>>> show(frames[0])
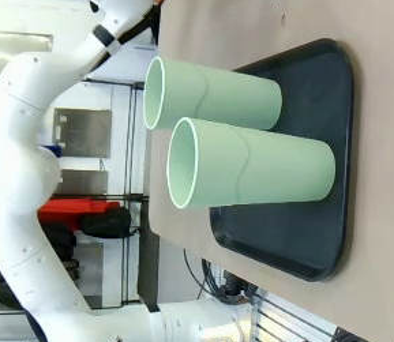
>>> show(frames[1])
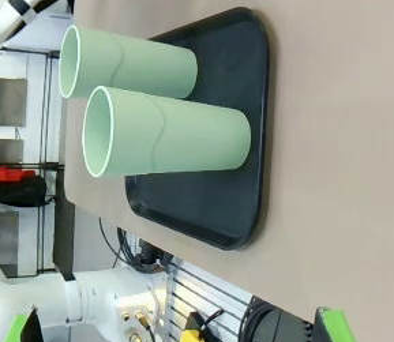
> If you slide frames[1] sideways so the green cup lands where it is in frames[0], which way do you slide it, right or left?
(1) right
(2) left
1
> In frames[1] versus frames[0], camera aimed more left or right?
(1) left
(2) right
2
